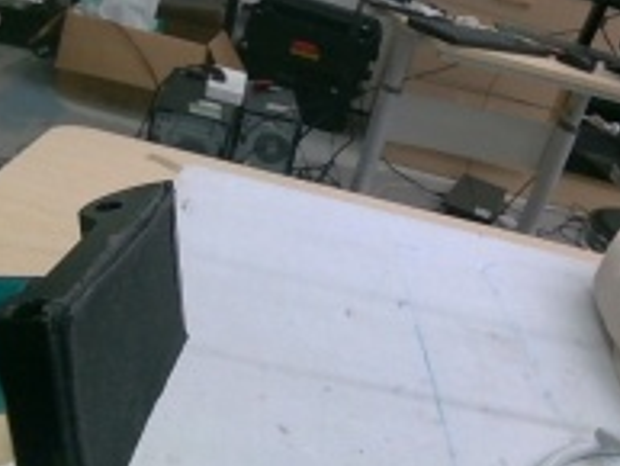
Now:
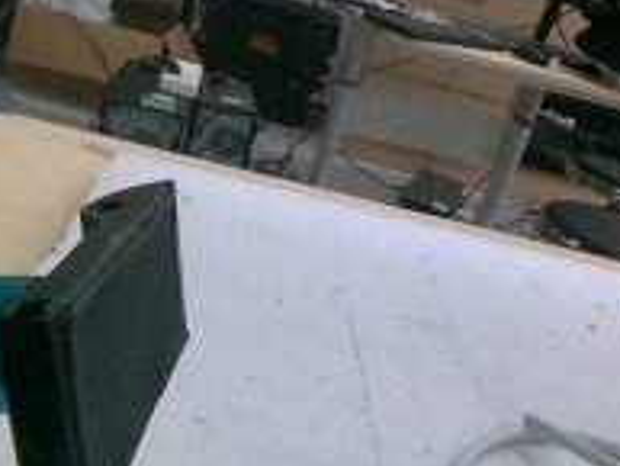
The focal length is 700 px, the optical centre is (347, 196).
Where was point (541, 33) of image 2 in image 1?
[585, 38]
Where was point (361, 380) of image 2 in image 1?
[434, 392]
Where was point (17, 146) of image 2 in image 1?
[87, 157]
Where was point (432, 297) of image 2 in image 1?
[496, 308]
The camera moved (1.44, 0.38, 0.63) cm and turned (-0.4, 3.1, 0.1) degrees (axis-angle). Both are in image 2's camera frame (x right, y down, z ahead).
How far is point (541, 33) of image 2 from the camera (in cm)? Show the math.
Match in image 1: (585, 38)
Lens distortion: small
Without the rotation = (585, 38) rotated by (0.4, -3.1, -0.1) degrees = (544, 35)
Shift in x = 544 - 541 = 3 px, too small to triangulate
Depth by eye ~ 215.2 cm
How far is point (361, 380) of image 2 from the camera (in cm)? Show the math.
Match in image 1: (434, 392)
Lens distortion: small
Without the rotation = (434, 392) rotated by (0.4, -3.1, -0.1) degrees = (396, 386)
Shift in x = 396 - 361 = 35 px
Pixels from centre = 396 - 347 = 49 px
Depth = (focal length * move right - pixels from centre * move ahead) / shift = (700 * 1.44 - 49 * 0.63) / 35 = (1008 - 30.87) / 35 = 977.13 / 35 = 27.9 cm
